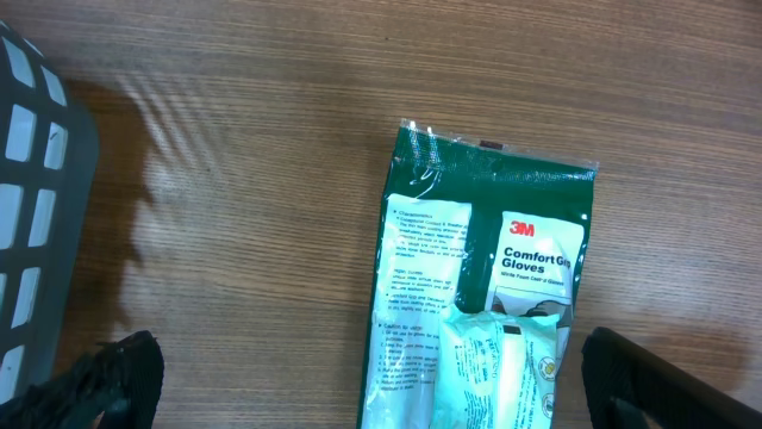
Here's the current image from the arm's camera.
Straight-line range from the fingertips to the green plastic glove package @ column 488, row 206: 159 mm.
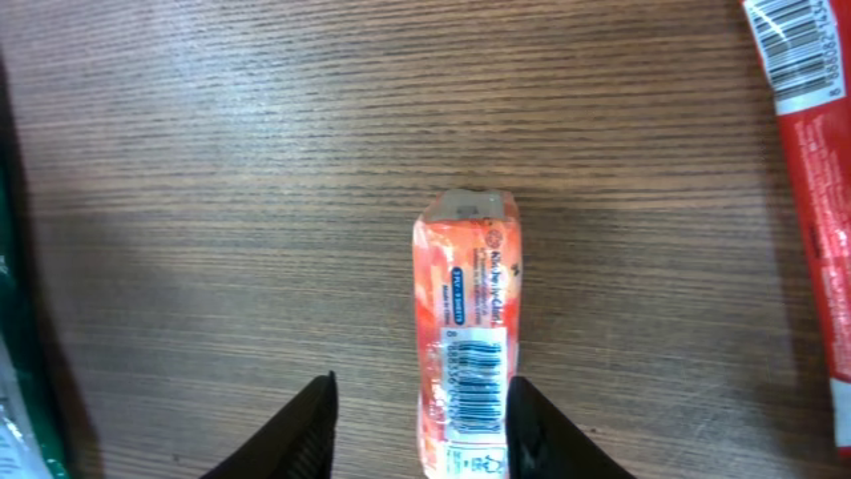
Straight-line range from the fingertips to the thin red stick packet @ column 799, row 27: 133 mm.
